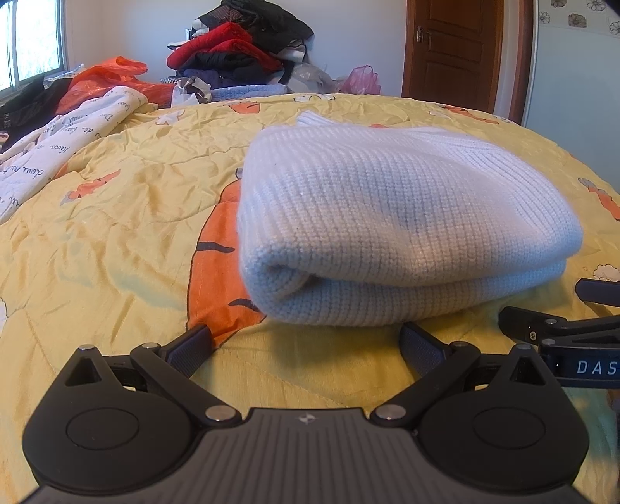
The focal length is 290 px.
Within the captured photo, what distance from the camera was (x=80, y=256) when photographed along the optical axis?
0.186m

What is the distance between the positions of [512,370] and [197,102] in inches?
34.30

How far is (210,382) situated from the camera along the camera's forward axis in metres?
0.128

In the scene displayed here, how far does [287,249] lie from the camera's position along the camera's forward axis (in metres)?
0.110

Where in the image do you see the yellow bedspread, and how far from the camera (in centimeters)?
[116,216], 22.8 centimeters

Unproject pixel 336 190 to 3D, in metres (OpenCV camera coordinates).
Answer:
(0.014, -0.031, 0.129)

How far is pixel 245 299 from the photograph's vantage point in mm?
167

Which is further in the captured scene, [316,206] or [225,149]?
[225,149]

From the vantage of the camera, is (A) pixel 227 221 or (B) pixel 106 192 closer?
(A) pixel 227 221

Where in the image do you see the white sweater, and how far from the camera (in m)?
(387,216), 0.136 m

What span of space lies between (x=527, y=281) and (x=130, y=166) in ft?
1.416

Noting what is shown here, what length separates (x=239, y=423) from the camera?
6.0 centimetres

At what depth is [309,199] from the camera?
0.125 metres

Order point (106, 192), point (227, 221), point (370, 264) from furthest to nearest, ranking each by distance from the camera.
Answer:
point (106, 192) → point (227, 221) → point (370, 264)

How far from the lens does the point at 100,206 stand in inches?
9.68

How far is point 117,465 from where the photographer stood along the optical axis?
1.45 inches

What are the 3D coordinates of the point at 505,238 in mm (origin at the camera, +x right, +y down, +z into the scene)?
(108, -11, 131)

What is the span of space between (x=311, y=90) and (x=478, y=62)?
1.550 m

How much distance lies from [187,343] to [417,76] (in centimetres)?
251.9
